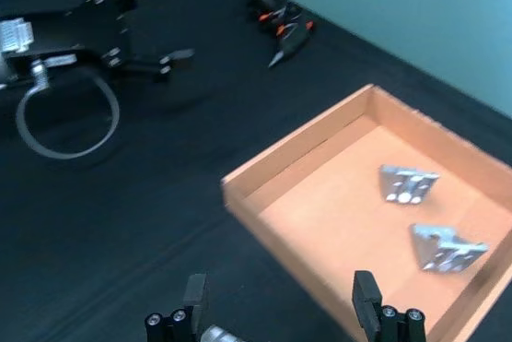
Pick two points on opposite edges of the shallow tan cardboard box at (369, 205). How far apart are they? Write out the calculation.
Real span ~ 20.0 cm
Endpoints: (280, 140), (496, 298)
Span in pixels = sqrt((496 - 280)**2 + (298 - 140)**2) = 268 px
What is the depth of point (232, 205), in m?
0.321
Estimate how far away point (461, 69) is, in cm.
71.4
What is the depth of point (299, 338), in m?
0.262
